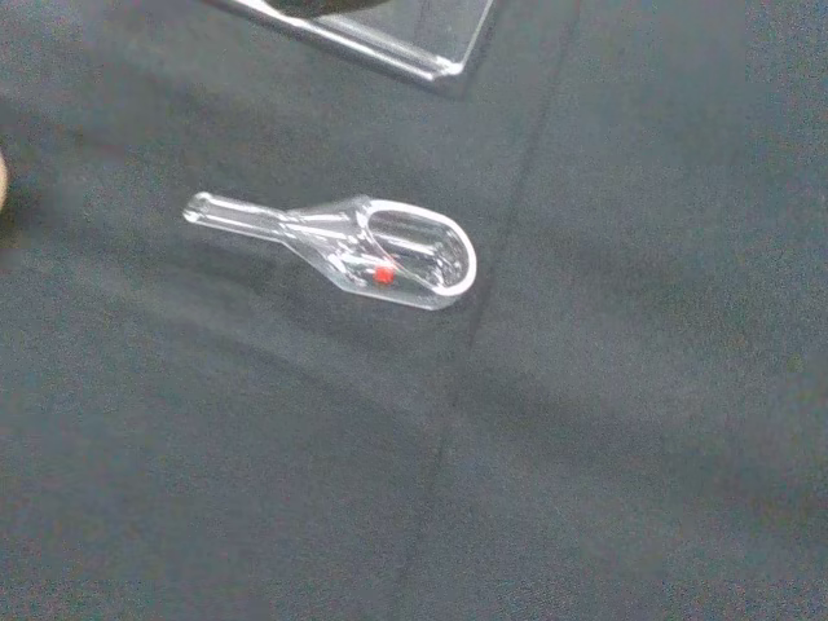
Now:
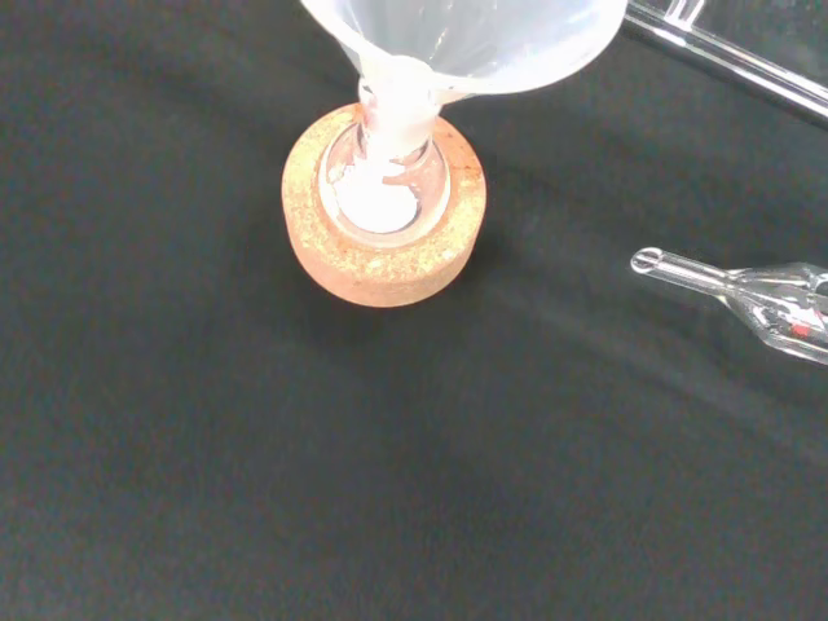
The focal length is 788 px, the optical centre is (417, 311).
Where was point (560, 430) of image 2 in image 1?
[96, 402]
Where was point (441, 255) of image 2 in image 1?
out of view
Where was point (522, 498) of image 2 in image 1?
[37, 486]
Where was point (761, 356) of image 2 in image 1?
[342, 305]
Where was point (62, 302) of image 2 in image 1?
out of view
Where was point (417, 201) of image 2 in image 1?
out of view
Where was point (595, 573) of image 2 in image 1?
[128, 563]
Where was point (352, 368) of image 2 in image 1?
out of view
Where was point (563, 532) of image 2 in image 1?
[89, 520]
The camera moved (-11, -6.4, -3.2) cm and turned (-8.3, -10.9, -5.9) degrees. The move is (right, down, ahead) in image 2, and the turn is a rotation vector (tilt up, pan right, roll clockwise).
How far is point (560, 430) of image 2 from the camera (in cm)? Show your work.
Match in image 1: (96, 402)
Lens distortion: small
With the camera's turn undone = (96, 402) rotated by (8.3, 10.9, 5.9) degrees = (259, 261)
Shift in x = 259 - 560 = -301 px
Pixels from centre = 259 - 417 = -158 px
Depth = (focal length × move right - pixels from centre × move ahead) / shift = (788 × (-11) - (-158) × (-3.2)) / (-301) = (-8668 - 505.6) / (-301) = -9173.6 / (-301) = 30.5 cm
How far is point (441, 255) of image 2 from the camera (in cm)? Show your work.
Match in image 1: out of view, so can't triangulate
Estimated depth ≈ 29.7 cm
